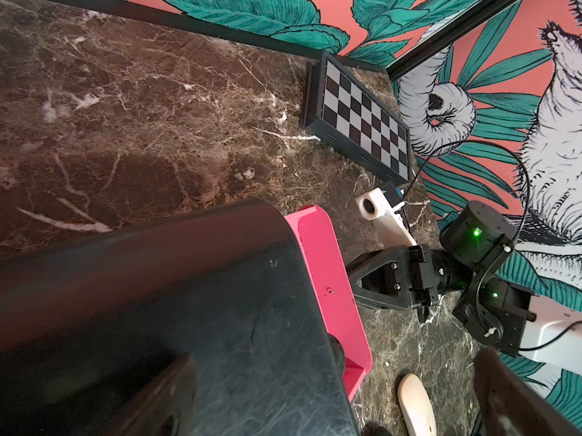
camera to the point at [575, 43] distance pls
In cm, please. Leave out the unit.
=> 45.3
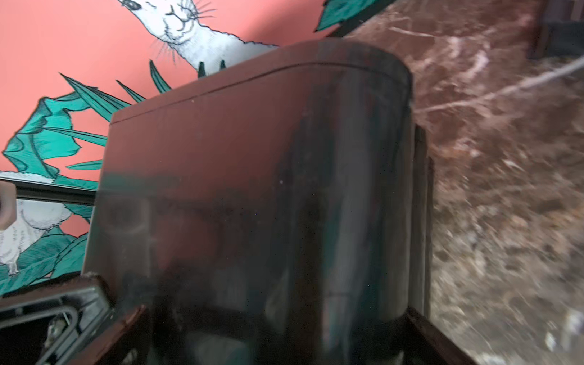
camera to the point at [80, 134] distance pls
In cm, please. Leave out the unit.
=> 38.1
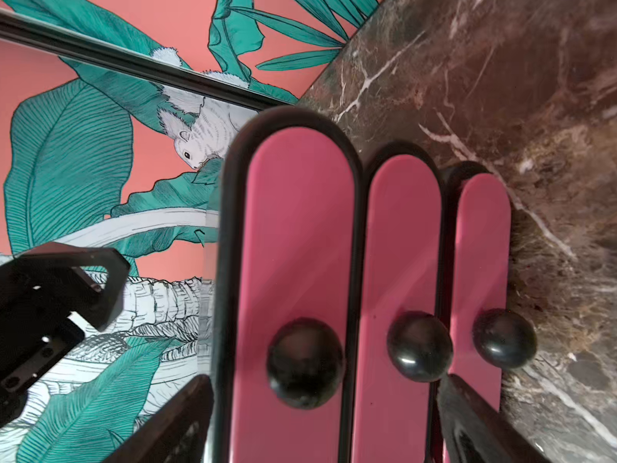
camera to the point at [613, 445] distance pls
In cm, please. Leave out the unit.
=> 11.8
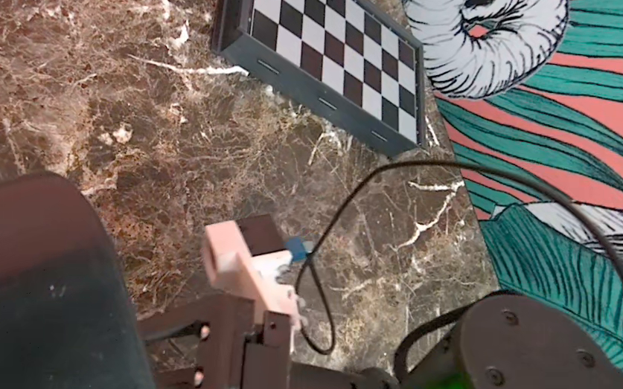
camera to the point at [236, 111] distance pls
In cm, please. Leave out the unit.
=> 42.9
